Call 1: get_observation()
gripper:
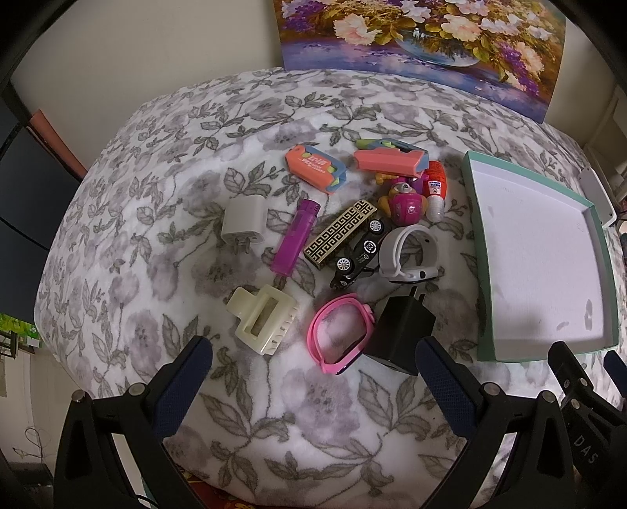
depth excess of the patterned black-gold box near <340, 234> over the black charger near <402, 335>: 60 mm
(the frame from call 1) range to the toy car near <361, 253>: 188 mm
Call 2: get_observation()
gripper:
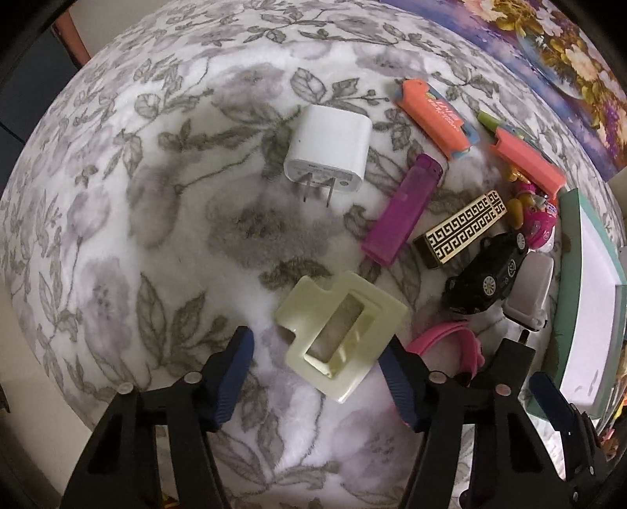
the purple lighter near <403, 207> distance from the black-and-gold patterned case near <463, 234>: 39 mm
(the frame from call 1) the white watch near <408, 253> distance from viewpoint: 215 mm
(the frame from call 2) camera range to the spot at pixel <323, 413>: 116 mm
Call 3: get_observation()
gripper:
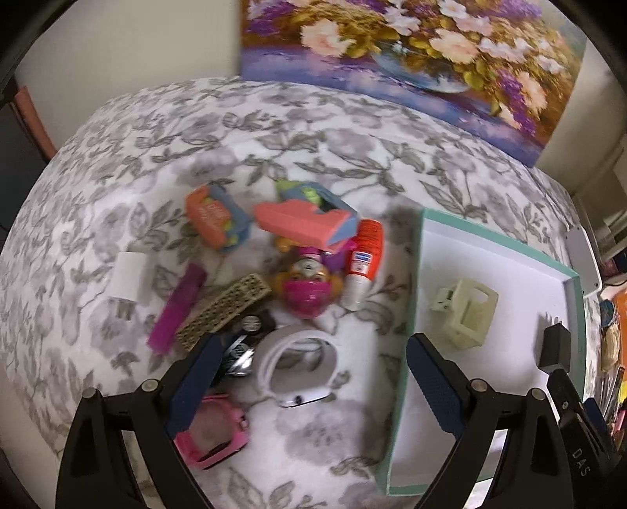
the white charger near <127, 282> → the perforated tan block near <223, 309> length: 91 mm
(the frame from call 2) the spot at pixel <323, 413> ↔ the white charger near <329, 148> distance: 140 mm
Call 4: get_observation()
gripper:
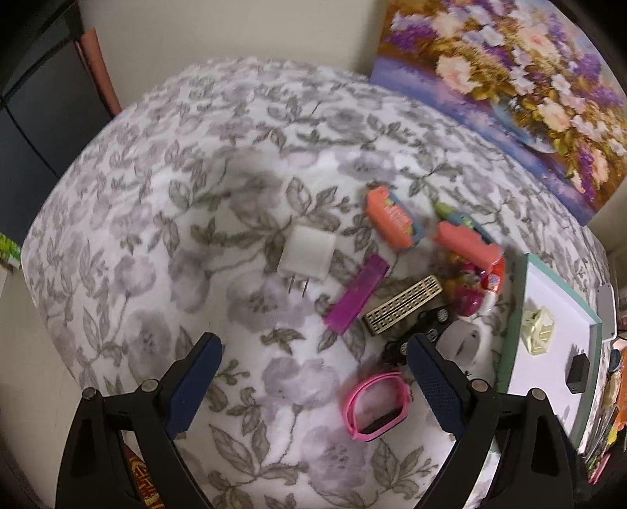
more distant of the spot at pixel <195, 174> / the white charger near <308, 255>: The spot at pixel <195, 174>
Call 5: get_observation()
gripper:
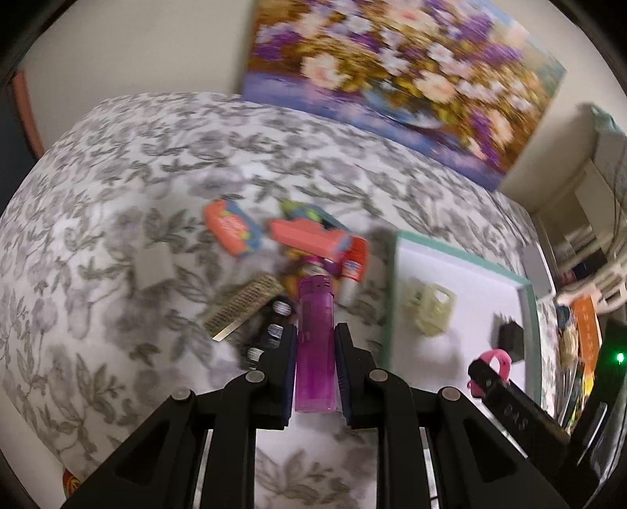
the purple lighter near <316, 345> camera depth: 116 mm
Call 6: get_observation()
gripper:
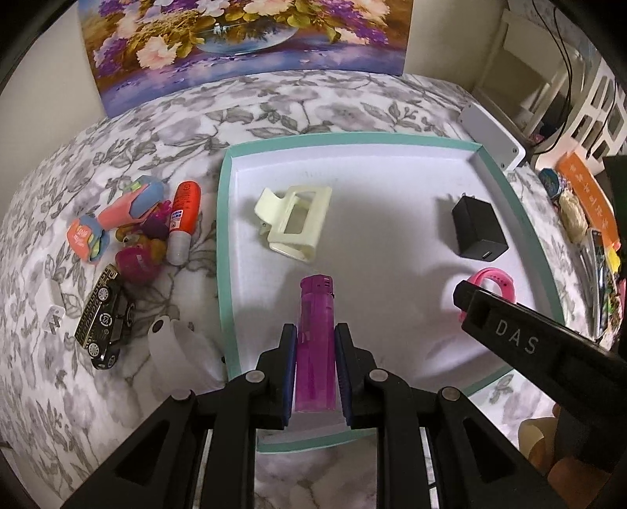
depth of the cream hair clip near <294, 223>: 160 mm
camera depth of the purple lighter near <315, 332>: 118 mm
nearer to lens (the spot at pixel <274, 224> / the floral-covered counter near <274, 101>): The spot at pixel <274, 224>
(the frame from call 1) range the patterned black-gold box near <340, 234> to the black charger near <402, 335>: 104 mm
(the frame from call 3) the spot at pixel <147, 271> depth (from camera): 169 mm
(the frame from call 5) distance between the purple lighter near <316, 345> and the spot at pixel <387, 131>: 439 mm
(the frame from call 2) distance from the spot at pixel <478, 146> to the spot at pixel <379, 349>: 184 mm
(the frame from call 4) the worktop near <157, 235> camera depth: 227 mm
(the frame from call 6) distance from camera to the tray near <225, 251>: 154 mm
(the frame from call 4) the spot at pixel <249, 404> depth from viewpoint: 175 mm
